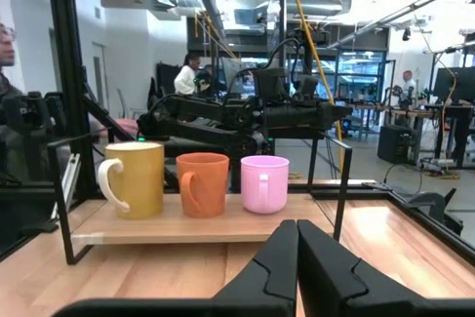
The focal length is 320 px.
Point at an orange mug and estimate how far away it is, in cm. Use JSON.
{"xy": [201, 166], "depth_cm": 49.9}
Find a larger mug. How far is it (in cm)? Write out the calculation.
Position in the image: (130, 176)
Endpoints: (97, 178), (162, 181)
Apparent size = √((162 - 97)² + (181 - 178)²) = 65 px
Physical size ≈ 9.9 cm
Depth = focal length × physical size / apparent size = 320 × 9.9 / 65 = 48.7 cm
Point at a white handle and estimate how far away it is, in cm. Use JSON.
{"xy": [110, 162], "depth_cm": 47.2}
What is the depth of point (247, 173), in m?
0.540
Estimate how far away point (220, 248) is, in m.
0.532
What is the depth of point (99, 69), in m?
4.954
